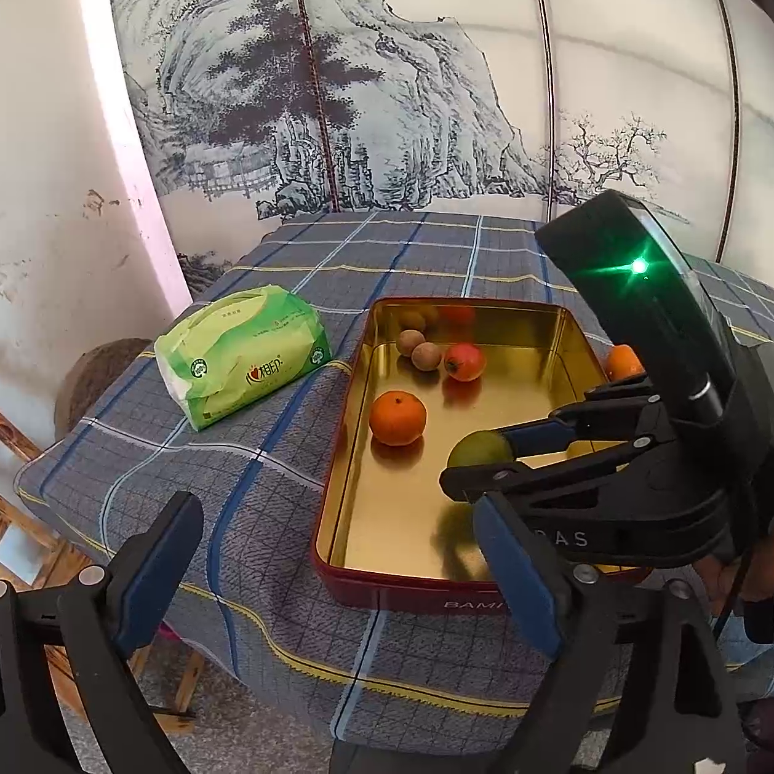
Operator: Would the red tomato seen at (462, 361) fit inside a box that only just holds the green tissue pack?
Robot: yes
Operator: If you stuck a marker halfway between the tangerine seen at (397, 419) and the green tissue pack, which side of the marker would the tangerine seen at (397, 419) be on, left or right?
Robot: right
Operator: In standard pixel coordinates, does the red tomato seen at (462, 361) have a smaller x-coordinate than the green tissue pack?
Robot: no
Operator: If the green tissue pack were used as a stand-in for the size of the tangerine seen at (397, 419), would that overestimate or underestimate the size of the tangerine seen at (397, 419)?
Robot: overestimate
